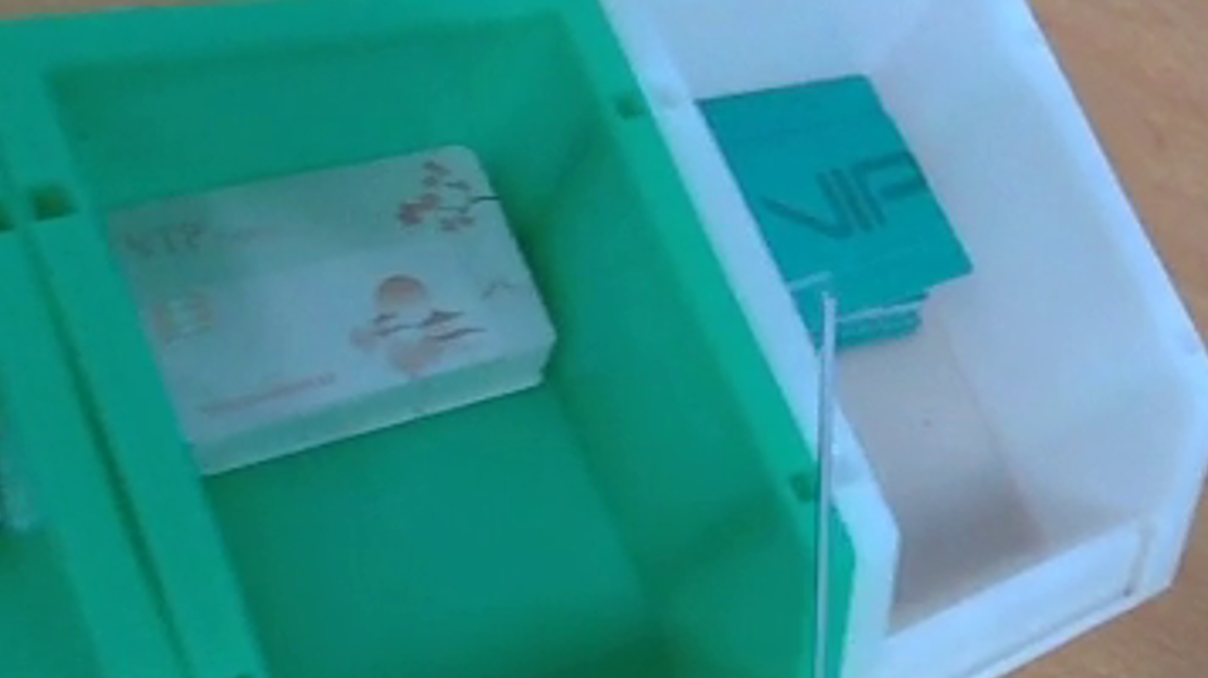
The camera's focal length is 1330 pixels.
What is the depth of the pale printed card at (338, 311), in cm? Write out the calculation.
Physical span ≈ 6.0 cm
Edge pixels: (301, 174), (371, 432)
Apparent span = sqrt((371 - 301)^2 + (432 - 174)^2) = 267 px
Depth = focal length * physical span / apparent span = 1330 * 6.0 / 267 = 29.9 cm
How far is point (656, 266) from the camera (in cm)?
27.8
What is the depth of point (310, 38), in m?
0.254
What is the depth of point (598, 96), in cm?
27.7
